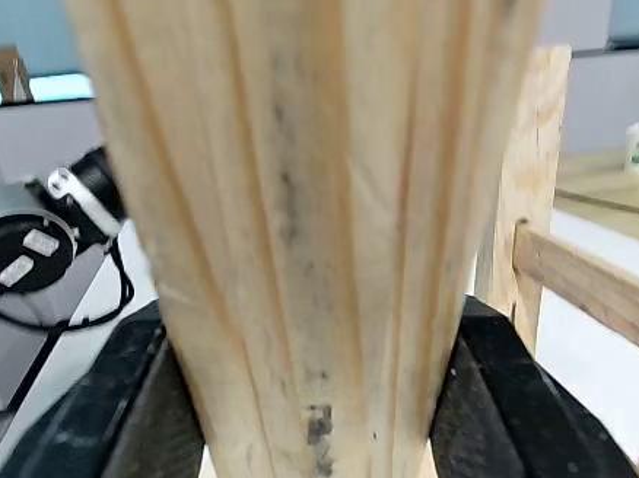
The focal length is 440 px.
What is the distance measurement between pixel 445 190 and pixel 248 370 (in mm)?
38

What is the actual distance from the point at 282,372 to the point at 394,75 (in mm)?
42

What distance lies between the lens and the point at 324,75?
0.173 ft

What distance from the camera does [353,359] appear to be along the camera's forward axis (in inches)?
2.50

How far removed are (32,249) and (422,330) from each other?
13.59 inches

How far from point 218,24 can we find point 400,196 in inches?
1.12

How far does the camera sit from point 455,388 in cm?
6.8

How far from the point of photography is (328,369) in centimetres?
6.4

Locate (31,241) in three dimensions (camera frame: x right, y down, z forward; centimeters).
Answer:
(-21.1, 0.2, 32.1)

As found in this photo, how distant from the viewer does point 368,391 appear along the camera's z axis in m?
0.066

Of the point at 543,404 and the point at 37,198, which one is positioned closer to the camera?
the point at 543,404

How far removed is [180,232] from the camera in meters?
0.057

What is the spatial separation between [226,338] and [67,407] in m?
0.022

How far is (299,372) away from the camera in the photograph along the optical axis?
0.064 m

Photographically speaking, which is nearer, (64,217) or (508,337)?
(508,337)

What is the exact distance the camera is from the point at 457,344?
0.069 meters

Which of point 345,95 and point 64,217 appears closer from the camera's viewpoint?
point 345,95

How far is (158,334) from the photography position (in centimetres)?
6.7

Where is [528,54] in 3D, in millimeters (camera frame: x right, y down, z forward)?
(25, -22, 56)

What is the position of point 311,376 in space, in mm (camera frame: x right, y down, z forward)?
(-1, 21, 64)
